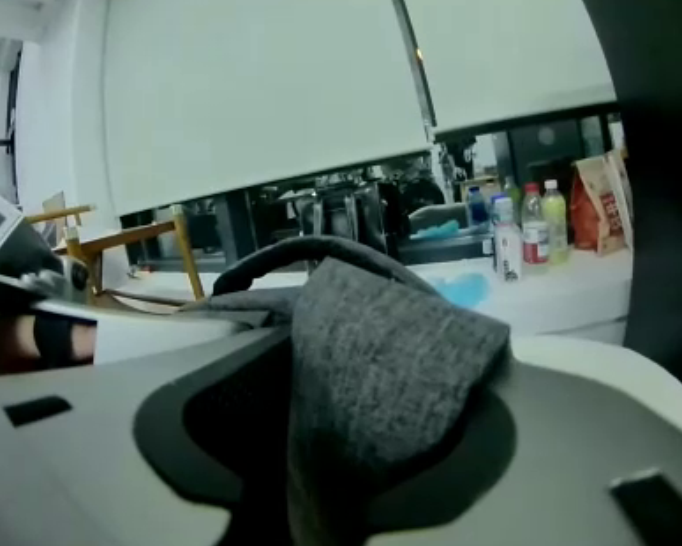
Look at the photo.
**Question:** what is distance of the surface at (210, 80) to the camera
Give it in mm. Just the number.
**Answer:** 768

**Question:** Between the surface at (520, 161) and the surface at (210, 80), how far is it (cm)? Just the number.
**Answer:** 138.2

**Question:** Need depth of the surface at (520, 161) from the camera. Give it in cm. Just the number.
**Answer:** 100.7

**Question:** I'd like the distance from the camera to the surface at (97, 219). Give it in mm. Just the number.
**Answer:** 1169

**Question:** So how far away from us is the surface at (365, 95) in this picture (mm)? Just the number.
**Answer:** 642

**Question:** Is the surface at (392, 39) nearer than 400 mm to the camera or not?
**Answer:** no

